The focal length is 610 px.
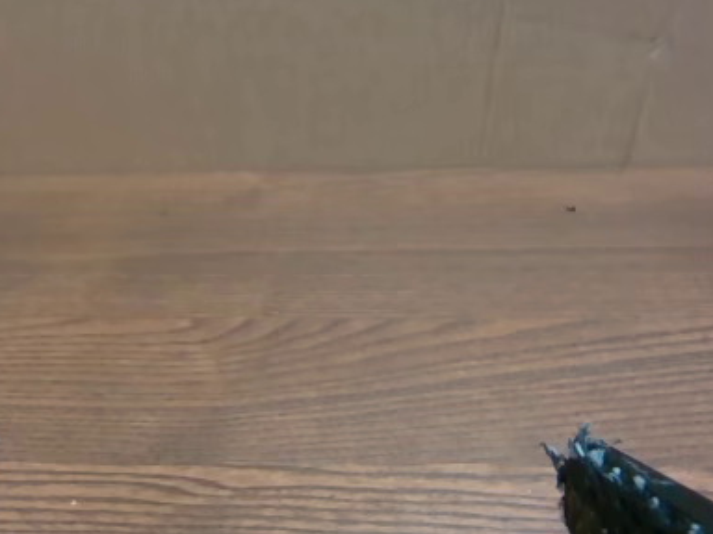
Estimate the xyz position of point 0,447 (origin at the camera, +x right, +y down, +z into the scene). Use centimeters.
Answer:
(-18.7, 9.6, 29.7)

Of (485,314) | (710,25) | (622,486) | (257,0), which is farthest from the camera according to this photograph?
(710,25)

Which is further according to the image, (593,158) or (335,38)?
(593,158)

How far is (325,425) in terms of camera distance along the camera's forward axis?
0.325m

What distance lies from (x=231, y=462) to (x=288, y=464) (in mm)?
29

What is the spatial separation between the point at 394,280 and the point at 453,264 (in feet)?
0.173

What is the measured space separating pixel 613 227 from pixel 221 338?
340mm

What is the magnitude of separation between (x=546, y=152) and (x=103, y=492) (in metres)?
0.520

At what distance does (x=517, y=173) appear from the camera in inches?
24.37

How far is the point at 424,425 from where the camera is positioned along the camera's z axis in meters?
0.328

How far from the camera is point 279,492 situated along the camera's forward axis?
0.287 m

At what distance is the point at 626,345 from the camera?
1.290ft

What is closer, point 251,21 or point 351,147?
point 251,21

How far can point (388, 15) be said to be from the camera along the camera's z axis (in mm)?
552

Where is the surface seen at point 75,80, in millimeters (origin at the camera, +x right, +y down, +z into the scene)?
(-275, -183, 557)

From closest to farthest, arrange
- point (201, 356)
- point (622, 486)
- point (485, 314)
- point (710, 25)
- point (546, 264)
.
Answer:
point (622, 486)
point (201, 356)
point (485, 314)
point (546, 264)
point (710, 25)

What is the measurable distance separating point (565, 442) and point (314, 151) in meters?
0.384

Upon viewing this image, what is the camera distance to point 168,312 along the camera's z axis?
1.321 ft

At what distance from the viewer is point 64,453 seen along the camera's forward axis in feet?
0.974

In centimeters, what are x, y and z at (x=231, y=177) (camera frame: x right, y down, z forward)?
(-12.8, -9.1, 59.9)

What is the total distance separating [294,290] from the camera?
1.420ft

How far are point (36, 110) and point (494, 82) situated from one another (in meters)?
0.453

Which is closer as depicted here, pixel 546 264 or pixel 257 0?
pixel 546 264
